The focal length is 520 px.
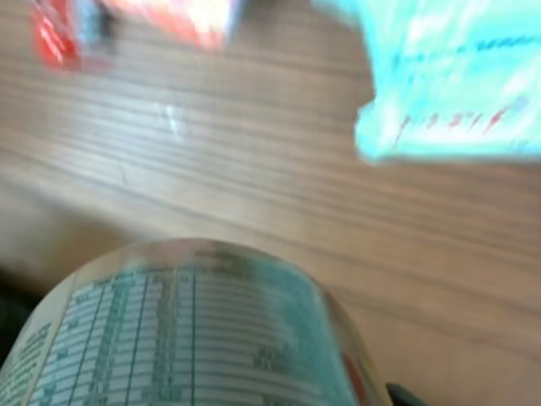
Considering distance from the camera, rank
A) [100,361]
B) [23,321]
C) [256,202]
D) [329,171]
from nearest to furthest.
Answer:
[100,361]
[329,171]
[256,202]
[23,321]

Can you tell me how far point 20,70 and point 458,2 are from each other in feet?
0.723

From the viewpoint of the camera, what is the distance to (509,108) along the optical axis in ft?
0.580

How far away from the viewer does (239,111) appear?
0.793ft

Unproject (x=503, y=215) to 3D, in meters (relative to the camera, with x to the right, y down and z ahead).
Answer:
(0.093, 0.005, 0.229)

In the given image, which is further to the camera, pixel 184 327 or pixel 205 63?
pixel 205 63

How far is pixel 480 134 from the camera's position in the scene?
184 millimetres

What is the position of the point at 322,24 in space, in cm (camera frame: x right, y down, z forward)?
(1.9, -6.9, 20.8)

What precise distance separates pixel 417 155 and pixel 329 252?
0.069m

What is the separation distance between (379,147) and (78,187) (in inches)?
7.50

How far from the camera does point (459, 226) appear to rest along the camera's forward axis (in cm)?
23.8

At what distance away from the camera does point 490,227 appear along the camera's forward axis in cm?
23.4

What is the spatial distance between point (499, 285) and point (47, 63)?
0.245 m

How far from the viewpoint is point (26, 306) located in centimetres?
37.8

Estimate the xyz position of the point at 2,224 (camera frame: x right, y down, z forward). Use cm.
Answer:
(-19.6, 1.6, 35.7)

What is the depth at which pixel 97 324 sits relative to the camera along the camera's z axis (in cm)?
7.3

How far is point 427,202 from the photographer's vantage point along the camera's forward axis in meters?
0.236

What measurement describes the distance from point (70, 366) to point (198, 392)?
0.73 inches

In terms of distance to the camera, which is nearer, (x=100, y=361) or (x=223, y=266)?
(x=100, y=361)

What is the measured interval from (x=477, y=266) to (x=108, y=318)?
0.679 ft

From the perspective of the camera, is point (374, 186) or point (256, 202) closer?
point (374, 186)

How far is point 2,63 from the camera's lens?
273mm

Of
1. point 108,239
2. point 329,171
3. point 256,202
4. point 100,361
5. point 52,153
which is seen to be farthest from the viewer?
point 108,239
